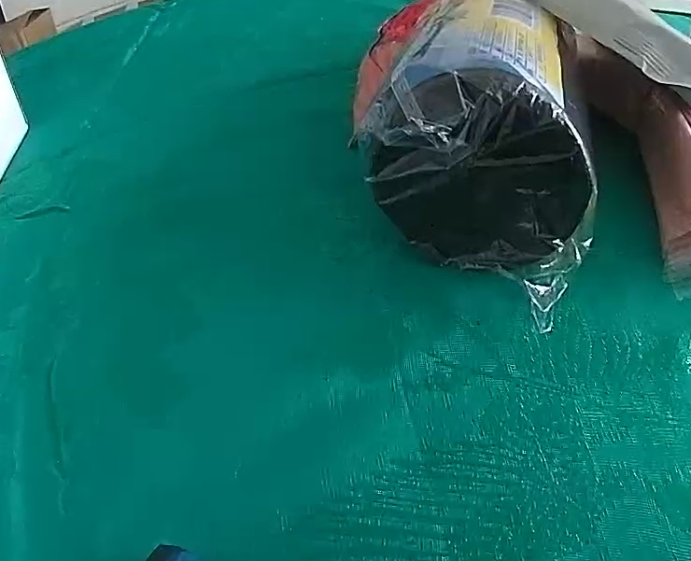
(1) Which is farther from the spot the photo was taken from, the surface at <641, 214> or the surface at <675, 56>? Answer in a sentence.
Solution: Comparing the surface at <675, 56> and the surface at <641, 214>, the more distant object is the surface at <641, 214>.
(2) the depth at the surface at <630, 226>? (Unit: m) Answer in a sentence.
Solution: Measured from the camera, the surface at <630, 226> is 0.174 m away.
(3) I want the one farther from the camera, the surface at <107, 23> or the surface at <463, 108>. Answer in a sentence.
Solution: From the camera's viewpoint, the farther of the surface at <107, 23> and the surface at <463, 108> is the surface at <107, 23>.
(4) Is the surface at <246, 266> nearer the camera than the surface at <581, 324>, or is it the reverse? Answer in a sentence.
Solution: For the surface at <246, 266> versus the surface at <581, 324>, closer to the camera is the surface at <581, 324>.
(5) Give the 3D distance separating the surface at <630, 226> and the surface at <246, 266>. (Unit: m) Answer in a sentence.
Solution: The distance of the surface at <630, 226> from the surface at <246, 266> is about 0.125 m.
